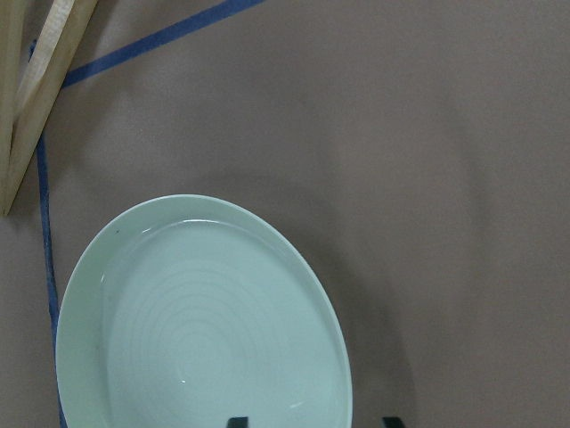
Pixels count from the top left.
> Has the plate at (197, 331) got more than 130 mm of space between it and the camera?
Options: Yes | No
Yes
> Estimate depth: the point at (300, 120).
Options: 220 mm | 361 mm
220 mm
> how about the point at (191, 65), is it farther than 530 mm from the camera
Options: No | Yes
No
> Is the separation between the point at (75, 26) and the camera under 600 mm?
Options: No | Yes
Yes
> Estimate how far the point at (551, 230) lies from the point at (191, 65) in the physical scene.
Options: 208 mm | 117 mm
208 mm
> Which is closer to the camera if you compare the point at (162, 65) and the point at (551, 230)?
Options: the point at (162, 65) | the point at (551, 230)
the point at (551, 230)
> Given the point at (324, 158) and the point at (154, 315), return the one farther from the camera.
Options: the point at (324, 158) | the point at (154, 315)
the point at (154, 315)
